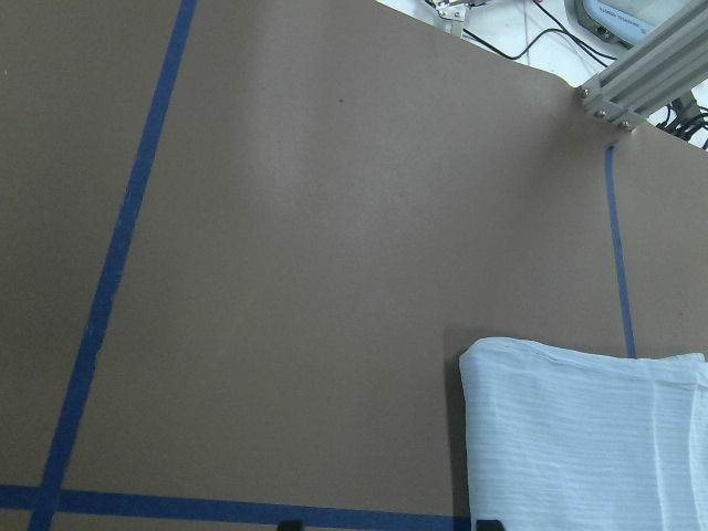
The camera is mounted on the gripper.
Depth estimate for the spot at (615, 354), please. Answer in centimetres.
42.1

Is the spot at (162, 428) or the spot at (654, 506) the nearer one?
spot at (162, 428)

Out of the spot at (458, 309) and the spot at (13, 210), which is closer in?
spot at (13, 210)

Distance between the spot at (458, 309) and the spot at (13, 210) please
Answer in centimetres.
28.1

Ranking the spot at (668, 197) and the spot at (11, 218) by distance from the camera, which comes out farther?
spot at (668, 197)

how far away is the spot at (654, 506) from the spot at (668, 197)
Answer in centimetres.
30.5

